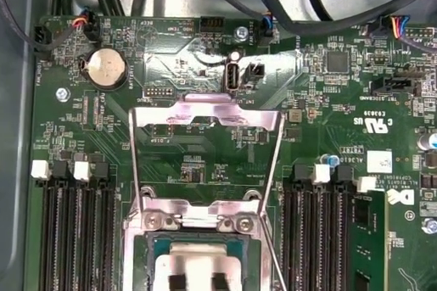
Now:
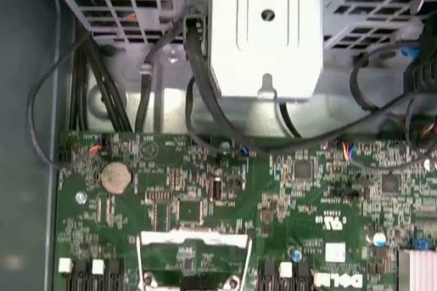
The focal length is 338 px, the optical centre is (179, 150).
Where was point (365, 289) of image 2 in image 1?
[417, 208]
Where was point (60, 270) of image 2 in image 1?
[34, 175]
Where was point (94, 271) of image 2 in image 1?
[77, 176]
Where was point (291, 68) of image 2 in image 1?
out of view
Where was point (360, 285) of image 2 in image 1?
[411, 202]
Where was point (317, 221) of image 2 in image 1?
[356, 122]
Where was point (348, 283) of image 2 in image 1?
[396, 200]
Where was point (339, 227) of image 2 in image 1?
[384, 131]
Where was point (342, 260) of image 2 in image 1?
[388, 170]
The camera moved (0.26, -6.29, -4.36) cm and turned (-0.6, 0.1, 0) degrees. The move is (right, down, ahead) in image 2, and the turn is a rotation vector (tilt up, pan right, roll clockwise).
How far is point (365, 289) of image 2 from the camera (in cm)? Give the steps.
Same point in image 1: (417, 208)
Lens distortion: too large to triangulate
Depth by eye ≈ 21.8 cm
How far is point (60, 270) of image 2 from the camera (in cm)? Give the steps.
Same point in image 1: (34, 175)
Lens distortion: small
Without the rotation = (34, 175) rotated by (0.6, -0.1, 0) degrees = (33, 171)
Shift in y = 171 - 270 = -99 px
Pixels from centre = 171 - 150 = 21 px
Depth = (focal length · move down - pixels from centre · move ahead) / shift = (338 · (-6.29) - 21 · (-4.36)) / (-99) = (-2126.02 - (-91.56)) / (-99) = -2034.46 / (-99) = 20.6 cm
